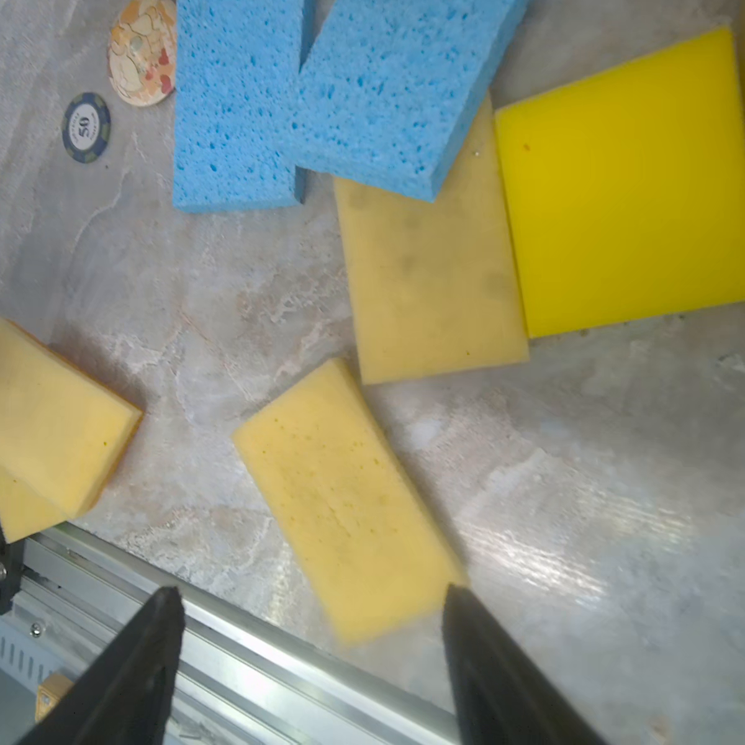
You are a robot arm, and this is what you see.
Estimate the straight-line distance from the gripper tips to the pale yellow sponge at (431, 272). I estimate 13cm.
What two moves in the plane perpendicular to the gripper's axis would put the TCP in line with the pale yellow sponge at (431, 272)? It's 5cm right and 4cm up.
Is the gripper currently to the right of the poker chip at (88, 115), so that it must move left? yes
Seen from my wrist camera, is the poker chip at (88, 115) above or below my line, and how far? About 11cm up.
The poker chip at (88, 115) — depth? 27cm or so.
